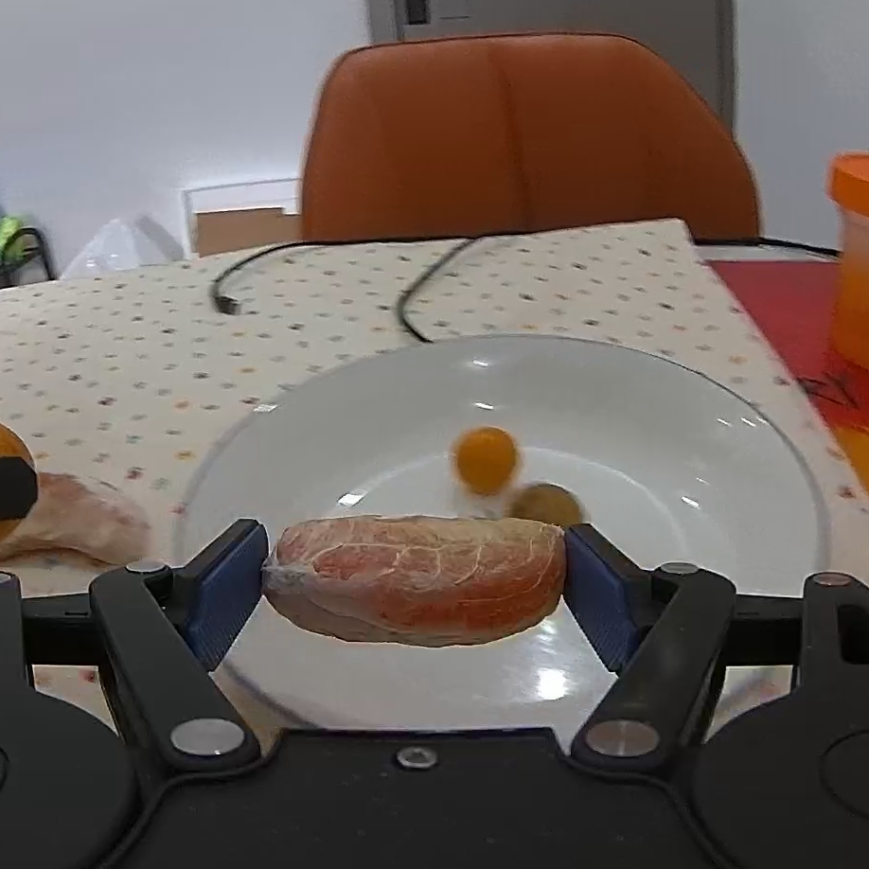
Pushing it away from the image centre, which direction does the white plate near <672, 464> go: left or right?
right

Would a small pan to the right move the white plate near <672, 464> closer to the edge of the picture?
no

